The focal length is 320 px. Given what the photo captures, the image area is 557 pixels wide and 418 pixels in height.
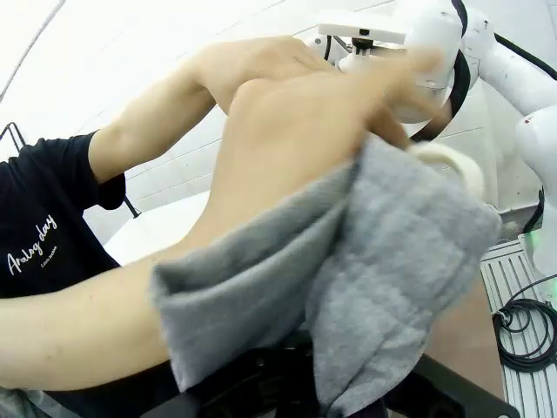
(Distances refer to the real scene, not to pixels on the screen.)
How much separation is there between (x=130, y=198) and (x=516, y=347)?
2.647 m

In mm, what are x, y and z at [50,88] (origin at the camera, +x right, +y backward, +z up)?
(-1876, -1963, 1025)

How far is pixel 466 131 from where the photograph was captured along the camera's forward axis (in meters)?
1.452

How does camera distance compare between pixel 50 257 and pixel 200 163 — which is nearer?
pixel 50 257

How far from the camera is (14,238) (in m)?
0.387

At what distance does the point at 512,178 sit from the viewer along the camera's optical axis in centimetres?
150.1

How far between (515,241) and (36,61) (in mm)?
3143

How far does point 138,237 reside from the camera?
1.481 meters

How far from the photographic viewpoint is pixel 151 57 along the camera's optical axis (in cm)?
169.6

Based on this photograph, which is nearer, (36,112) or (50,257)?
(50,257)

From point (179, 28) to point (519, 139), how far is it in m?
1.785

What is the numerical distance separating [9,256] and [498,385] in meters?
0.770

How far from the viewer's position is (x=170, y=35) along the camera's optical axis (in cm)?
159.5

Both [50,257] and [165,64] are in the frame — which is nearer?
[50,257]

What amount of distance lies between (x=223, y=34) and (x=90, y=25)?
1.005m

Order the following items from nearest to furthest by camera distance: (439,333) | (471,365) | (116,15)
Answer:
(471,365) < (439,333) < (116,15)

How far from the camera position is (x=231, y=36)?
1.556 meters

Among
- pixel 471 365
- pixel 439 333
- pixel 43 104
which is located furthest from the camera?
pixel 43 104

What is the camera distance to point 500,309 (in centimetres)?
51.4

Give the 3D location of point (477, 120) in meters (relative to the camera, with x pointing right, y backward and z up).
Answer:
(1.061, -1.400, 0.493)

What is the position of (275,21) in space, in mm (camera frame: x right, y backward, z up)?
(-16, -1473, 1024)

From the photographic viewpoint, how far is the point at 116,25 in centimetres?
159.1

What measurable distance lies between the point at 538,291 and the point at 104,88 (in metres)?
2.501
